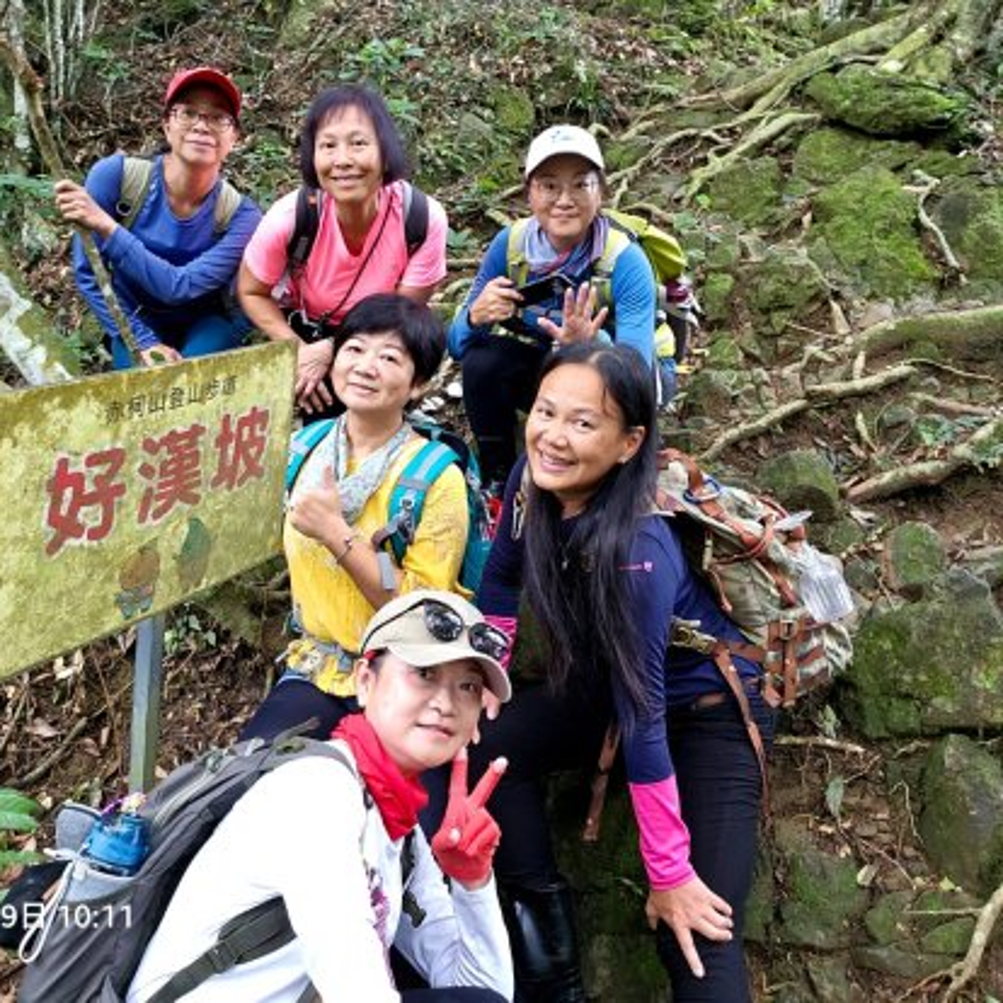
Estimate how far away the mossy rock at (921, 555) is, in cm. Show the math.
Endpoints: (915, 521), (915, 598)
Real size: about 29.1 cm
Size in the image = 598 - 521 = 77 px
Focal length: about 1030 px
Distance = focal length * real size / size in the image = 1030 * 29.1 / 77 = 389.3 cm
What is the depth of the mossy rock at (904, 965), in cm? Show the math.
Endpoints: (852, 953), (948, 968)
Real size: about 29.7 cm
Size in the image = sqrt((948 - 852)^2 + (968 - 953)^2) = 97 px
Distance = focal length * real size / size in the image = 1030 * 29.7 / 97 = 315.4 cm
